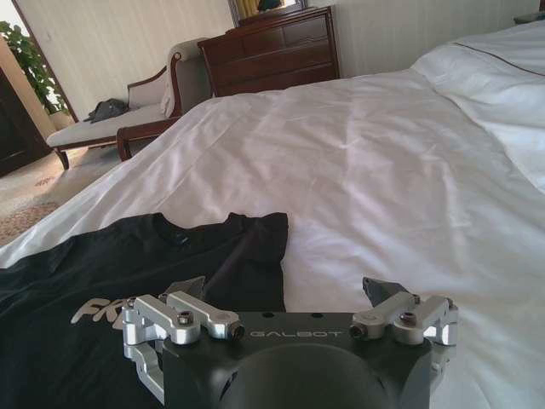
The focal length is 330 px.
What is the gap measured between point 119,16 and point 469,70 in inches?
142.46

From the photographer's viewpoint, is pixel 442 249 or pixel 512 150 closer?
pixel 442 249

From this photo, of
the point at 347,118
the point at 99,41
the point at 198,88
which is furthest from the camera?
the point at 99,41

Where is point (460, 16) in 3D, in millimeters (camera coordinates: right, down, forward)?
(1602, -1601, 2754)

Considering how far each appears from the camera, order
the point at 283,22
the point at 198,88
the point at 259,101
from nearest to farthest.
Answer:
the point at 259,101 → the point at 283,22 → the point at 198,88

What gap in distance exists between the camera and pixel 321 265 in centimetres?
45.4

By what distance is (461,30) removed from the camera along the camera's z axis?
9.179 ft

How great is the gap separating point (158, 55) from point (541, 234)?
12.523ft

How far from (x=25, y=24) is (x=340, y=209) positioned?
4.668 metres

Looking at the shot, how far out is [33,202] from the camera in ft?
9.623

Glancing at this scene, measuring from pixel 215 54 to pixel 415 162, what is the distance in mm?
2741

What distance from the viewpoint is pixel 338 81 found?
1356 mm

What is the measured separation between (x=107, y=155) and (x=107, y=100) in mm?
717

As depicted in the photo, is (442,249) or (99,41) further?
(99,41)

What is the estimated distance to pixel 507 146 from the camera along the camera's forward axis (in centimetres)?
58.2

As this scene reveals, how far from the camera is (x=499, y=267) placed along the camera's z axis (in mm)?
374

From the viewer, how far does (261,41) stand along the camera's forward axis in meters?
2.772

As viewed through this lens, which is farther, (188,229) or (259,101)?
(259,101)

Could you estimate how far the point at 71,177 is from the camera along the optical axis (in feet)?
10.874

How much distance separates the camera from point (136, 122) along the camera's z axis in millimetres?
3148

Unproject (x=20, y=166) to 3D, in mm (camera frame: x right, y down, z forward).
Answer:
(-3171, -528, 4206)

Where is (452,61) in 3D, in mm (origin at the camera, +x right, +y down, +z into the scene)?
(568, -451, 1017)

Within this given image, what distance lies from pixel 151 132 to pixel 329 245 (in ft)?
4.910
